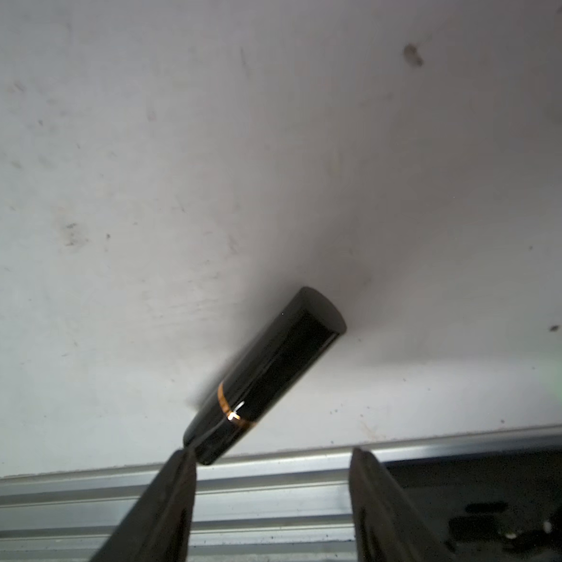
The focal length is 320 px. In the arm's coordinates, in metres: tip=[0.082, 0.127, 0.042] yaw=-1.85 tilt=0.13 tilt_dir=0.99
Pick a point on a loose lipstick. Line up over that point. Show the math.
Loose lipstick: at (265, 373)
Where the gripper would land: (276, 414)
Offset right in the picture ≈ -0.005 m
Offset up in the picture ≈ 0.016 m
Picture right, in the arm's axes = (cos(yaw), sin(yaw)) = (cos(-1.85), sin(-1.85)) = (-0.276, -0.961)
Picture up, in the arm's axes = (-sin(yaw), cos(yaw)) = (0.961, -0.276)
Move = offset right × picture right + offset up × picture up = -0.005 × (-0.276, -0.961) + 0.016 × (0.961, -0.276) = (0.017, 0.000) m
New position = tip + move = (0.082, 0.127) + (0.017, 0.000) = (0.099, 0.127) m
Length of the move = √(0.017² + 0.000²) = 0.017 m
Already lined up (within 0.02 m)? 0.017 < 0.02, so yes
